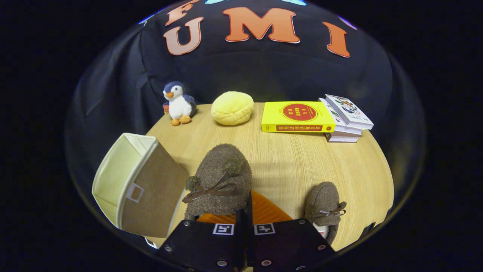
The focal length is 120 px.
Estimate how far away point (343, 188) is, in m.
0.236
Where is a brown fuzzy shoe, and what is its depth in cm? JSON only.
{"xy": [219, 181], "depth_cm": 11.9}
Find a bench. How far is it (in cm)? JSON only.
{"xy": [286, 158], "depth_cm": 34.2}
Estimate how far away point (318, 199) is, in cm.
19.1
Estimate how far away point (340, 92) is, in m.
0.473
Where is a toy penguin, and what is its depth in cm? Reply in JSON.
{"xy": [178, 102], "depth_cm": 47.5}
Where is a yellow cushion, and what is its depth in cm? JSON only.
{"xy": [232, 108], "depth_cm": 41.9}
